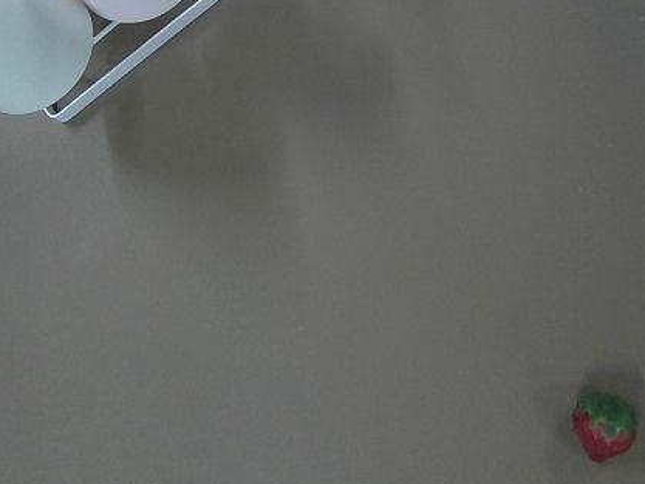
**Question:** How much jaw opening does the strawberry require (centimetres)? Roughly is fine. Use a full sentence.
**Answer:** The width of the strawberry is 3 cm.

